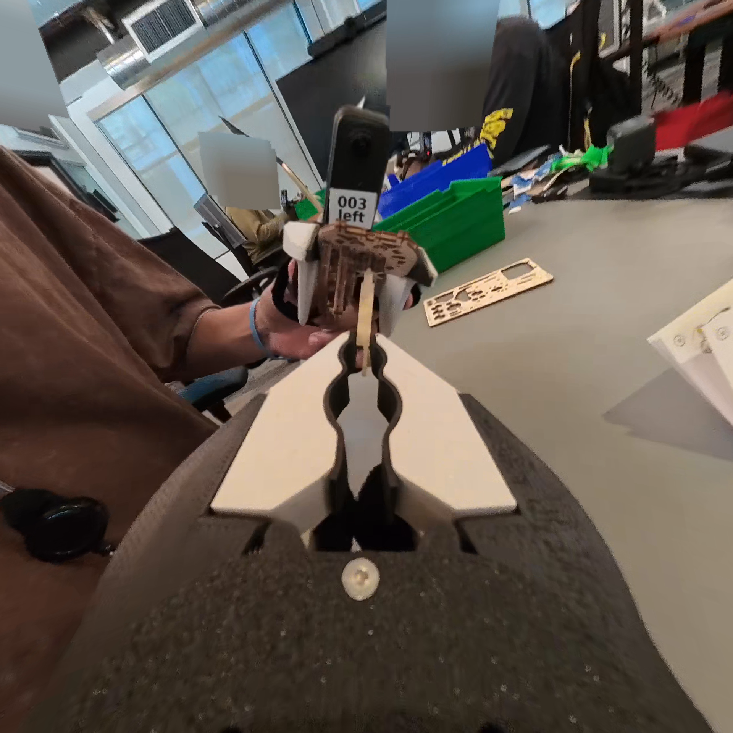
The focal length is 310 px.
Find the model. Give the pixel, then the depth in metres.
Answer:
[368,254], 0.136 metres

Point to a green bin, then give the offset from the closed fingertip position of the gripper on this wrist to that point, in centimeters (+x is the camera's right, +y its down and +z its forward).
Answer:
[448,226], offset (14.3, -22.8, 38.0)

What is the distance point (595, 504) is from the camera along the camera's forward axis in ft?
0.617

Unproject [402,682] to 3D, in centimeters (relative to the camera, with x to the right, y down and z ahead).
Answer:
(0.5, 4.1, 4.0)

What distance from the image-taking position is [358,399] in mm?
386

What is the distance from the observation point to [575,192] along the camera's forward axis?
1.938 feet

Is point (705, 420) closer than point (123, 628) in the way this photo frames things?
No

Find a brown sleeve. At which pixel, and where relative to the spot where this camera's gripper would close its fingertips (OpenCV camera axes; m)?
[145, 294], offset (-0.239, -0.063, 0.181)

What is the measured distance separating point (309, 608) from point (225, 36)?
572.3 cm

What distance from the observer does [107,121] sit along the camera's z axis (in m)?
3.902

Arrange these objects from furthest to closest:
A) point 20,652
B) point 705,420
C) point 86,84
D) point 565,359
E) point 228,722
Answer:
point 86,84 → point 565,359 → point 705,420 → point 20,652 → point 228,722

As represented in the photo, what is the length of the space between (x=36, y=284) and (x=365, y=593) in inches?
12.74

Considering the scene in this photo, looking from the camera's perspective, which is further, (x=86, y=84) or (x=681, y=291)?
(x=86, y=84)

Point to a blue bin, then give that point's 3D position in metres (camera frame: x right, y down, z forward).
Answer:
(436, 174), at (0.189, -0.517, 0.828)

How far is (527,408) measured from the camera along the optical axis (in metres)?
0.264

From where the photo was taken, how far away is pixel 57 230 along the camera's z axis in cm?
28.2

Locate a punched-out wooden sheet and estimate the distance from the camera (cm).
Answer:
(488, 289), 44.6 cm

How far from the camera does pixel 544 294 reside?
14.96 inches

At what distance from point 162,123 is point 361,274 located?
568.3cm

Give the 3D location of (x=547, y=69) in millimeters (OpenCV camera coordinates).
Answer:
(542, -890, 922)

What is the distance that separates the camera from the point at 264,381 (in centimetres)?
220.7

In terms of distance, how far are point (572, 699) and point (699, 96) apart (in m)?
3.526
